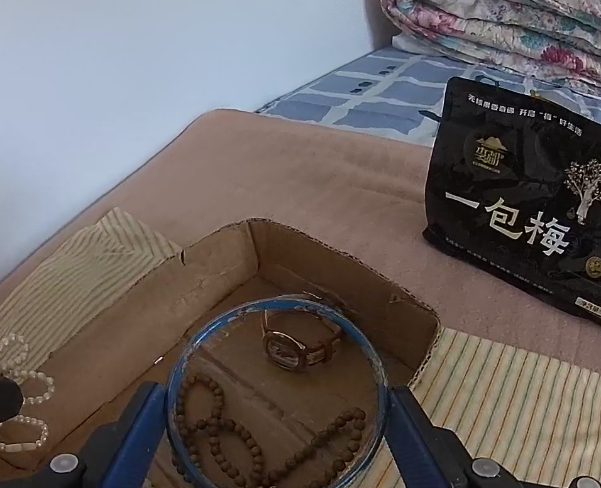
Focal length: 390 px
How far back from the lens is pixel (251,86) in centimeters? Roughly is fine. 69
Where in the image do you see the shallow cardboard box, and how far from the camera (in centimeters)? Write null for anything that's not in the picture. (217,252), 29 cm
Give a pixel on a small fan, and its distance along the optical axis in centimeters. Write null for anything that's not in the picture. null
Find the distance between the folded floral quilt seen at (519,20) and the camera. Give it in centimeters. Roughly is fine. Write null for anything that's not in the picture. 75
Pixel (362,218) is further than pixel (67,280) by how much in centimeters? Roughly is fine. 7
